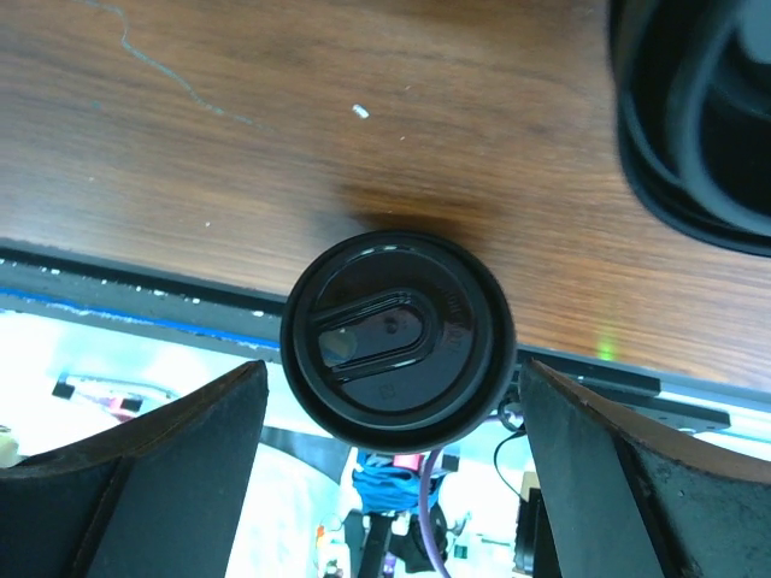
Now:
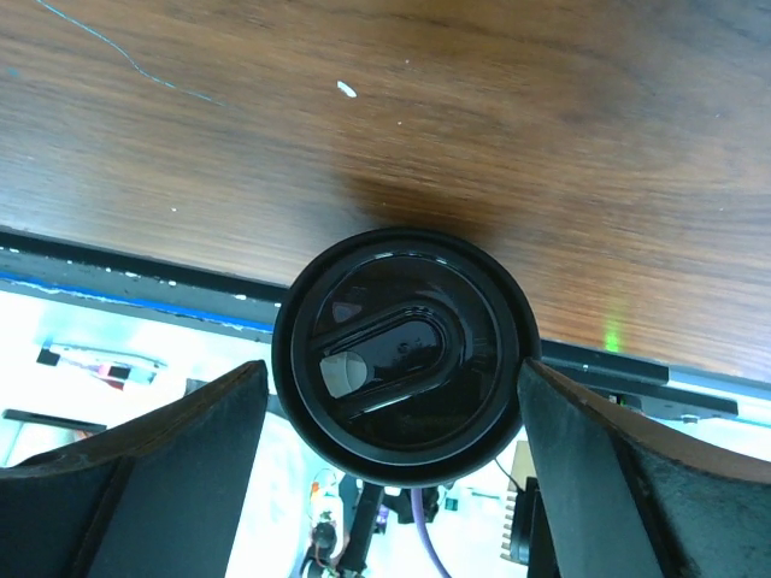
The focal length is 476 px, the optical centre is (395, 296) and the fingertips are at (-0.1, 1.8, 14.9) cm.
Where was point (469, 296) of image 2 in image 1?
[450, 286]
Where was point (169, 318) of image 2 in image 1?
[188, 338]
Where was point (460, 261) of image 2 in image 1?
[445, 256]
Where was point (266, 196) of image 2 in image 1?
[290, 209]
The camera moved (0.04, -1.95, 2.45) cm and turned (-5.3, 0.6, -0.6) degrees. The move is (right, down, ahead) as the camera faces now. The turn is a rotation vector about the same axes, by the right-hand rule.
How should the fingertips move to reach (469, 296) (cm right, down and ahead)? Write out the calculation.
In image 1: (450, 286)
Lens distortion: small
Without the rotation = (450, 286) rotated by (5.3, -0.6, 0.6) degrees = (446, 242)
Shift in y = 242 - 296 = -54 px
Pixels from centre = 242 - 296 = -54 px
Depth = (focal length * move down - pixels from centre * move ahead) / shift = (476 * (-1.95) - (-54) * 2.45) / (-54) = (-928.2 - (-132.3)) / (-54) = -795.9 / (-54) = 14.7 cm
Right of the camera = (x - centre x) * depth / focal length = (469 - 395) * 14.7 / 476 = 2.3 cm
Down from the camera = (y - centre y) * depth / focal length = (296 - 296) * 14.7 / 476 = 0.0 cm
From the fingertips = (right, down, depth) - fingertips = (2.3, 0.0, 14.7) - (-0.1, 1.8, 14.9) = (2.4, -1.8, -0.2) cm
If I closed now, would that point be between the fingertips? maybe
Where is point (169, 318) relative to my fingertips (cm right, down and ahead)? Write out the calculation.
In image 1: (188, 338)
Lens distortion: small
Without the rotation = (188, 338) rotated by (5.3, -0.6, 0.6) degrees = (183, 292)
Shift in y = 292 - 318 = -26 px
Pixels from centre = 292 - 296 = -4 px
Depth = (focal length * move down - pixels from centre * move ahead) / shift = (476 * (-1.95) - (-4) * 2.45) / (-26) = (-928.2 - (-9.8)) / (-26) = -918.4 / (-26) = 35.3 cm
Right of the camera = (x - centre x) * depth / focal length = (169 - 395) * 35.3 / 476 = -16.8 cm
Down from the camera = (y - centre y) * depth / focal length = (318 - 296) * 35.3 / 476 = 1.6 cm
From the fingertips = (right, down, depth) - fingertips = (-16.8, 1.6, 35.3) - (-0.1, 1.8, 14.9) = (-16.7, -0.2, 20.4) cm
If I closed now, would that point be between the fingertips? no
